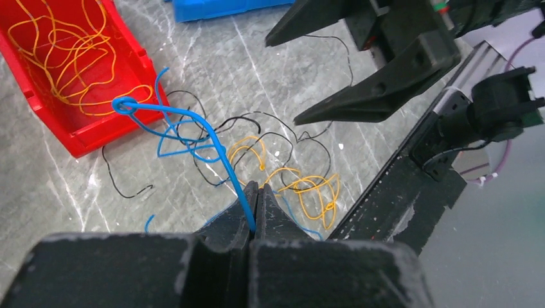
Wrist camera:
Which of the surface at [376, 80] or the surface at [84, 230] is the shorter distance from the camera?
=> surface at [376, 80]
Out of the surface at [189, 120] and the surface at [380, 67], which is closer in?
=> surface at [380, 67]
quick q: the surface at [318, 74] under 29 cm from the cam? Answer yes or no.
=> No
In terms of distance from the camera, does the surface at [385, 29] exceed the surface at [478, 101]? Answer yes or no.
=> No
